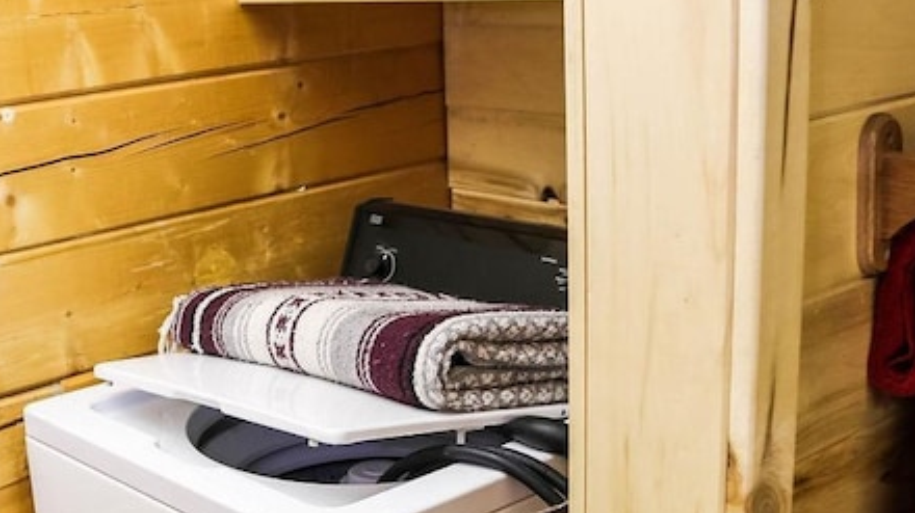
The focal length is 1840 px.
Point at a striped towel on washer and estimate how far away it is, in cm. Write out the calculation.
Pixel: (383, 341)
Edge pixels: (167, 316), (566, 362)
Size in the image = sqrt((566 - 167)**2 + (362 - 316)**2) = 402 px
Actual size ~ 43.6 cm
Depth = focal length * actual size / size in the image = 1840 * 43.6 / 402 = 199.6 cm
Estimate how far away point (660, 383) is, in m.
1.536
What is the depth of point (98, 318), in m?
2.292
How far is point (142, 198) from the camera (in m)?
2.303
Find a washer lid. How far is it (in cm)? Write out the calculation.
Pixel: (294, 399)
Edge pixels: (94, 370), (564, 412)
Size in the image = sqrt((564 - 94)**2 + (412 - 370)**2) = 472 px
Actual size ~ 50.9 cm
Depth = focal length * actual size / size in the image = 1840 * 50.9 / 472 = 198.4 cm
